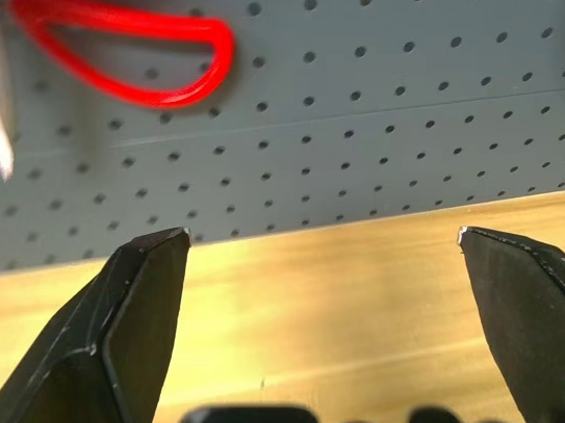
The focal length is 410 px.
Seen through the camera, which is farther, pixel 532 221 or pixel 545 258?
pixel 532 221

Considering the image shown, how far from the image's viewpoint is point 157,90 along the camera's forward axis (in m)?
0.191

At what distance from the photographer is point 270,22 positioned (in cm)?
17.7

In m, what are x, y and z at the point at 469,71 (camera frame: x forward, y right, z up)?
(0.213, 0.099, 0.075)

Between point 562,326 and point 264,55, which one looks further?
point 264,55

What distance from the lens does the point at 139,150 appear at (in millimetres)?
218

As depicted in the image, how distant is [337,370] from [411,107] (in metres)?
0.152

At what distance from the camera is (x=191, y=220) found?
0.266 meters

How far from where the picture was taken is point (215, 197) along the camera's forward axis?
25.4cm

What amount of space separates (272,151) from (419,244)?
125 millimetres

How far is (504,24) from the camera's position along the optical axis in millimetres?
195

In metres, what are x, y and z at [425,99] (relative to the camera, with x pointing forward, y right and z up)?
(0.222, 0.078, 0.062)

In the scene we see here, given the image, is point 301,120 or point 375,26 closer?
point 375,26

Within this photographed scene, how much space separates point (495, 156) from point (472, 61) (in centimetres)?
8.1

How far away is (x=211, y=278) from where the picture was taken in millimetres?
271

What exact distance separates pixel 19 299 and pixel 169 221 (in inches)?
4.39

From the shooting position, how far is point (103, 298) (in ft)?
0.229

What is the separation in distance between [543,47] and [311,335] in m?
0.203

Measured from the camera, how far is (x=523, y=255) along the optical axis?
80 mm

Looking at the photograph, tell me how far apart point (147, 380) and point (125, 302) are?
0.65 inches

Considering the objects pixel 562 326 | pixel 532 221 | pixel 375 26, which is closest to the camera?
pixel 562 326

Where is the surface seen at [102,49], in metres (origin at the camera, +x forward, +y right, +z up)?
(0.171, -0.075, 0.068)

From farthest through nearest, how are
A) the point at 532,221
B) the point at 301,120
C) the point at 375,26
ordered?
the point at 532,221 → the point at 301,120 → the point at 375,26
